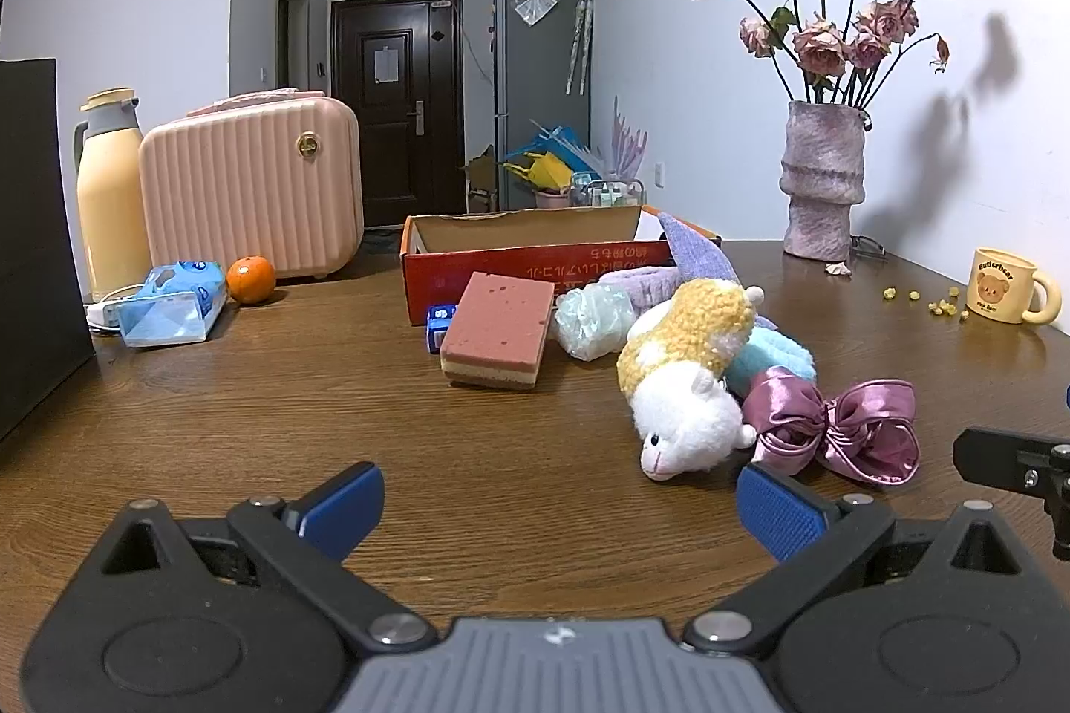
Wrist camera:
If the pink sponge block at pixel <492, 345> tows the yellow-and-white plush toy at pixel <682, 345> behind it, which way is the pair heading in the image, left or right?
left

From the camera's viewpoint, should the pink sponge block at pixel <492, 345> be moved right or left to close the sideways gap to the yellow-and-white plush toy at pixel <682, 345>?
right

